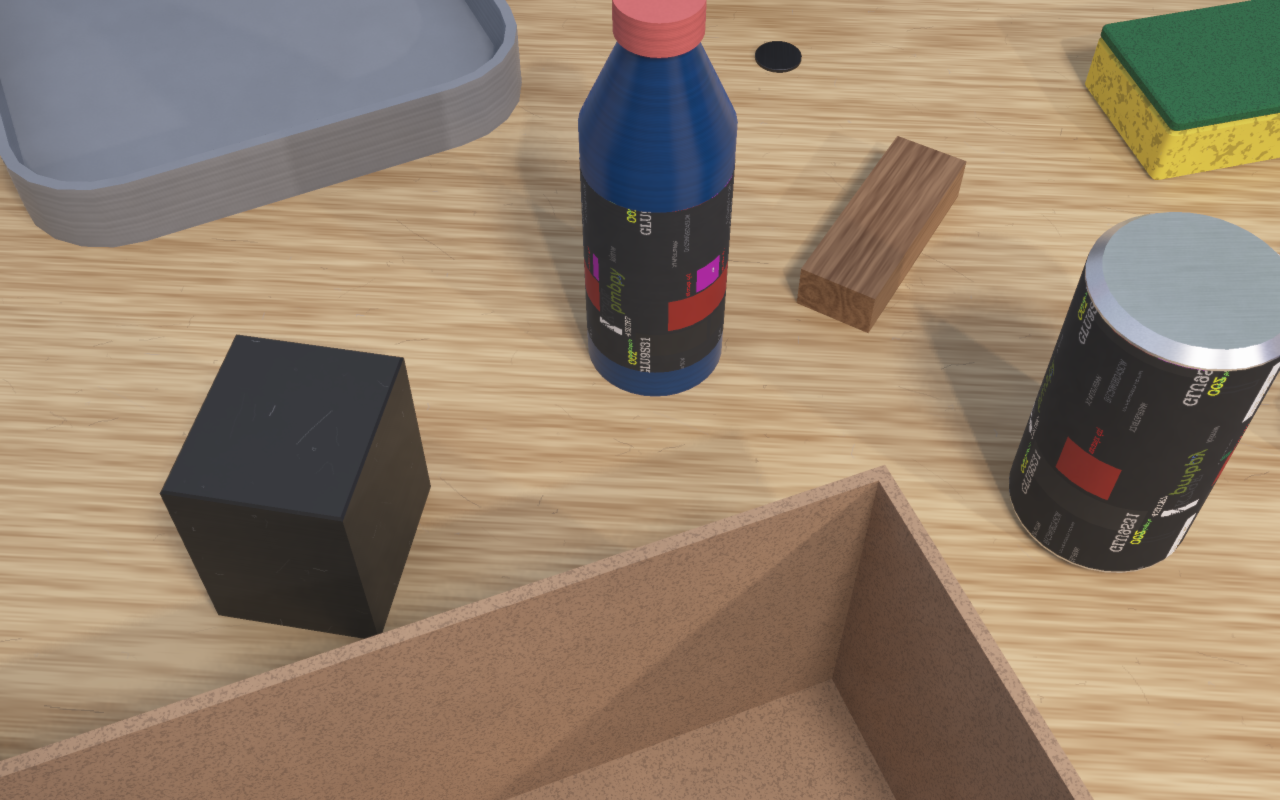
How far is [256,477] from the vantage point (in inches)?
16.80

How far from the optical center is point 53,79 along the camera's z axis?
26.18 inches

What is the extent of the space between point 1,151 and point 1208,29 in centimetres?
54.4

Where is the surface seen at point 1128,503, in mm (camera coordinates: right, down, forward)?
(163, 35, 457)

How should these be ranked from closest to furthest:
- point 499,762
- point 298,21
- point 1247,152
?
point 499,762 < point 1247,152 < point 298,21

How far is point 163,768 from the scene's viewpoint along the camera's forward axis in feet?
1.134

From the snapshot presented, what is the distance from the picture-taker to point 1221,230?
0.431 m

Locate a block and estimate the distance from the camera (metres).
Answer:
(302, 486), 0.425 metres

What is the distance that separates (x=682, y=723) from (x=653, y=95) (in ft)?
0.669

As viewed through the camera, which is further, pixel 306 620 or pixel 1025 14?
pixel 1025 14

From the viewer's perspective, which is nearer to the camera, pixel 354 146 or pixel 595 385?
pixel 595 385

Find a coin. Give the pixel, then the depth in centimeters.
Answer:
(778, 56), 67.7 centimeters

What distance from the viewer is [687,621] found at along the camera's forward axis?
0.394 meters

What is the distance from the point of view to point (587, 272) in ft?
1.693

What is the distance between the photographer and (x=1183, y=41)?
0.631m

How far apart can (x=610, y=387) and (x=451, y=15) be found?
0.839 ft

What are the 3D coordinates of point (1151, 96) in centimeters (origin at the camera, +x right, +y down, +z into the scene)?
(22.8, -13.5, 60.9)

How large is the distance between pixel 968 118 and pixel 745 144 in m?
0.109

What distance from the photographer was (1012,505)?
50.8 cm
